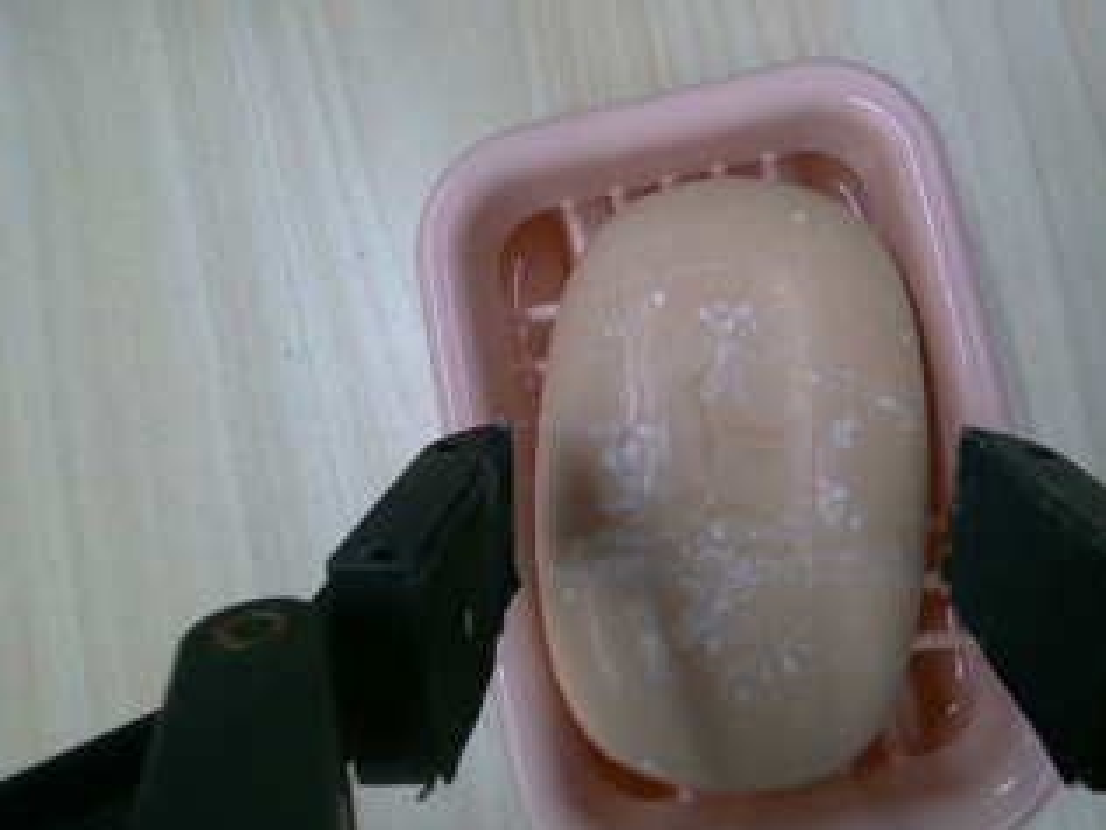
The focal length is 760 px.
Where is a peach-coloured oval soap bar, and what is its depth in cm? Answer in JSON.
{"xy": [733, 464], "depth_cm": 10.4}
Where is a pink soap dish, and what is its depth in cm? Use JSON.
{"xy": [810, 124], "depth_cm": 11.9}
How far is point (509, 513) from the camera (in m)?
0.101
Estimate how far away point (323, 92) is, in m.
0.161
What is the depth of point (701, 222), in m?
0.110
